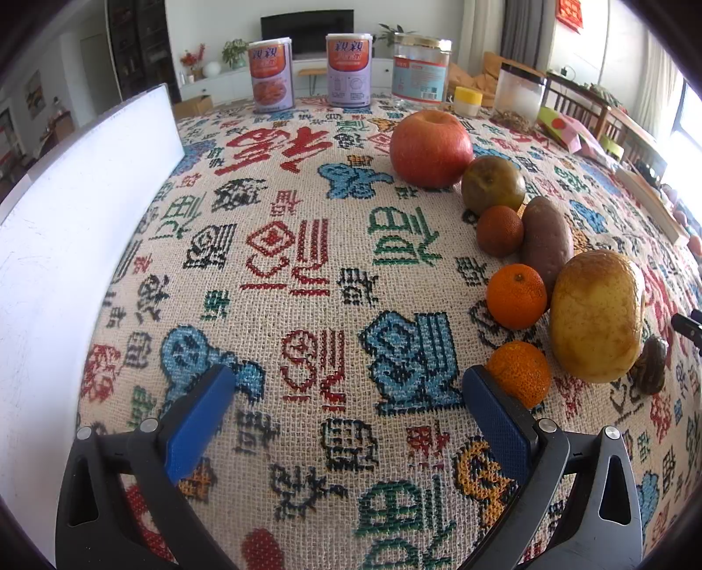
Camera distance of the point at (x=420, y=177)? -> 18.1 centimetres
Camera distance of the point at (x=204, y=399)? -> 7.9 centimetres
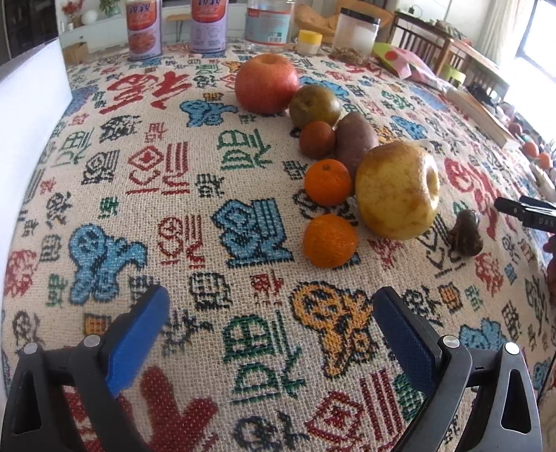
Camera distance of the point at (x=407, y=242)? -> 17.0 centimetres
Camera distance of the point at (x=106, y=231)? -> 13.7 centimetres
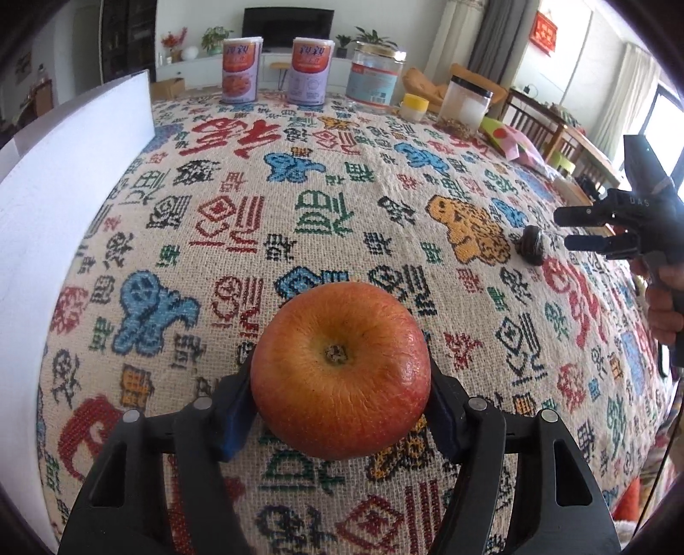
Camera distance of the point at (x=479, y=310)? -> 16.5 centimetres
Camera distance of the point at (x=424, y=363)? -> 8.3 centimetres
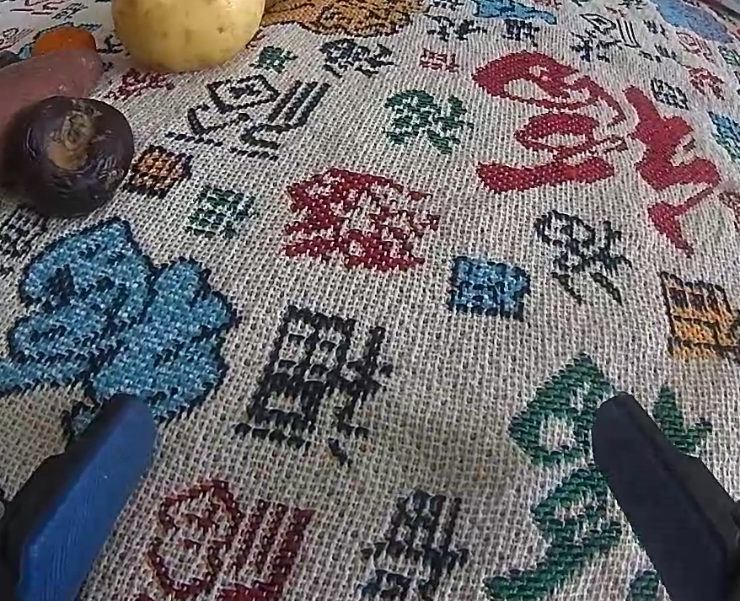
Camera distance of the point at (x=487, y=417)? -> 12.1 centimetres
Camera distance of the point at (x=64, y=347)? -> 12.0 centimetres
